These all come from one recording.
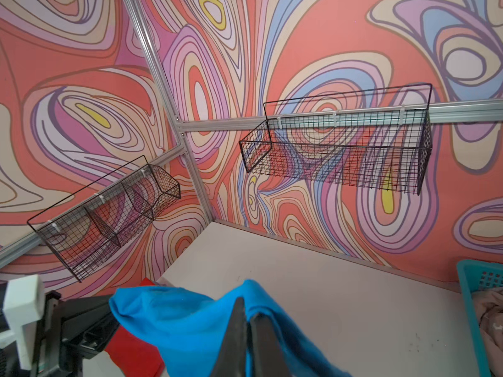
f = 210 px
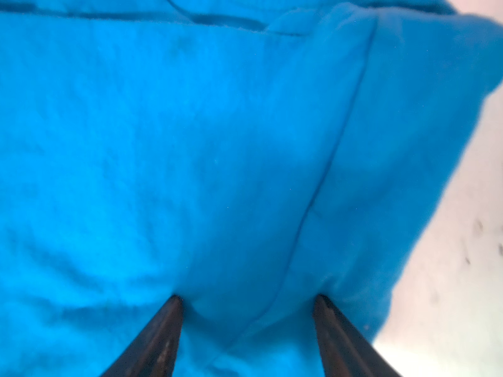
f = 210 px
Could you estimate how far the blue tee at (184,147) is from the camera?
Roughly 3.4 inches

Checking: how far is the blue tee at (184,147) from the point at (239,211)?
Roughly 1.3 inches

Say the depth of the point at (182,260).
Roughly 3.6 inches

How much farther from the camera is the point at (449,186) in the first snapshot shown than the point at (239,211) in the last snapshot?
16.4 inches

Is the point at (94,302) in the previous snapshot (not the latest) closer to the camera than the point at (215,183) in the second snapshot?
No

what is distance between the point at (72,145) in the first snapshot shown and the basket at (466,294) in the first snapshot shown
Roughly 41.3 inches

